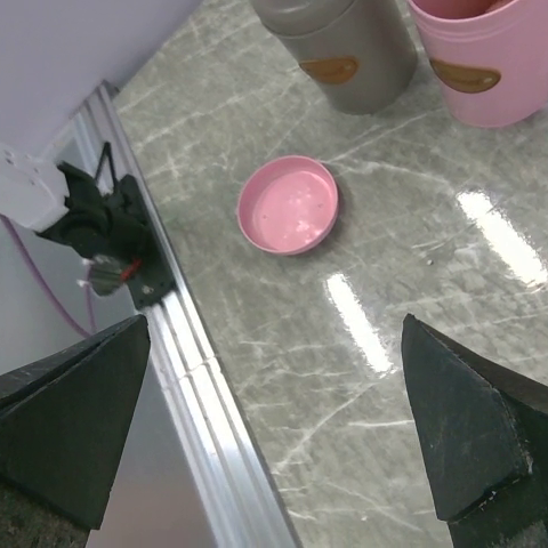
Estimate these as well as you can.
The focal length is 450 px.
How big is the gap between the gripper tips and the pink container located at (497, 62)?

0.290 metres.

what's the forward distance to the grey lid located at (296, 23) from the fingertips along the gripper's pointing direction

0.301 metres.

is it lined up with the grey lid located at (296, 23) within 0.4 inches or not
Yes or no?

No.

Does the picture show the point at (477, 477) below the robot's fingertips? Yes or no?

Yes.

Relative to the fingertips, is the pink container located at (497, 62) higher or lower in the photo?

Higher.

